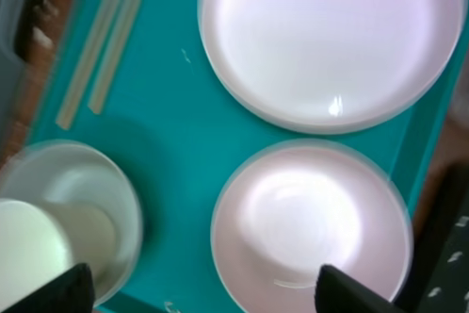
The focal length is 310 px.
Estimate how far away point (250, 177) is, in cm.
20.9
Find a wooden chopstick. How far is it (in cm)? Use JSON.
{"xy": [121, 32], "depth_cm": 27.1}
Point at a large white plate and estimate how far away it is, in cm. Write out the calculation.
Position in the image: (326, 64)
Edge pixels: (213, 66), (444, 66)
Size in pixels = 444 - 213 = 231 px
Actual size ≈ 16.3 cm
Depth = focal length · actual size / size in pixels = 310 · 16.3 / 231 = 21.9 cm
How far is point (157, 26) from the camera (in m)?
0.267
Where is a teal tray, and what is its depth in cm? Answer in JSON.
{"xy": [173, 128], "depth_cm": 25.9}
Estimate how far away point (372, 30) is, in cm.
23.5
